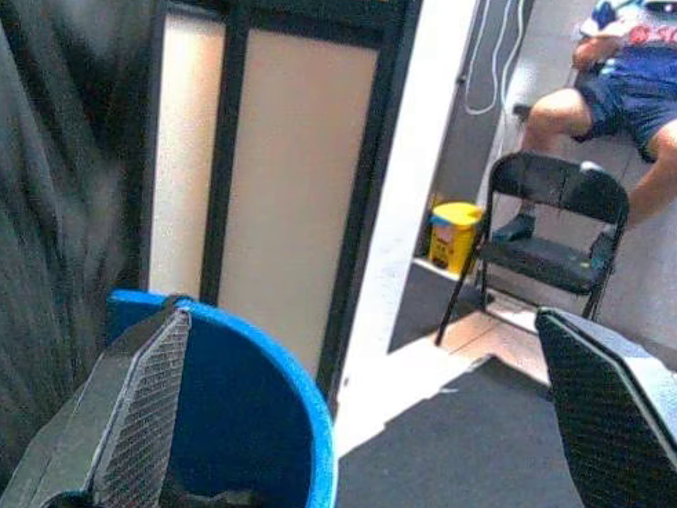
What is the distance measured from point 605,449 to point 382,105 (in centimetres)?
101.2

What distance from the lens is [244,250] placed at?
3.330 feet

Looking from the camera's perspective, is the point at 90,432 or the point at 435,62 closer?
the point at 90,432

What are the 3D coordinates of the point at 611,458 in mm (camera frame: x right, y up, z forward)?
(40, -30, 85)

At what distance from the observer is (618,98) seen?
1.722 metres

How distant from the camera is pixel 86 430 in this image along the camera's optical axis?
72 millimetres

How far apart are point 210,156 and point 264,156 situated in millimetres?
95

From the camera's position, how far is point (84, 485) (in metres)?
0.064

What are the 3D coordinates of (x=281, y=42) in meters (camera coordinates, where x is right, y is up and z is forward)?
(-0.094, 0.351, 0.918)

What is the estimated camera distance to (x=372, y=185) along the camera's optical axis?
110.1 cm

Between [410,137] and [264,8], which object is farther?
[410,137]

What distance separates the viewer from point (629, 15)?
5.610 ft

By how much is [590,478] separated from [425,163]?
1153 millimetres

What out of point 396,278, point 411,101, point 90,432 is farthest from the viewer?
point 396,278

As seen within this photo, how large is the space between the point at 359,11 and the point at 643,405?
986mm

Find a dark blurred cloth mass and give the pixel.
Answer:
(3,203)

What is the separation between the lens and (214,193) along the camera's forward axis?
0.959m

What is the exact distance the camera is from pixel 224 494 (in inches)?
15.30
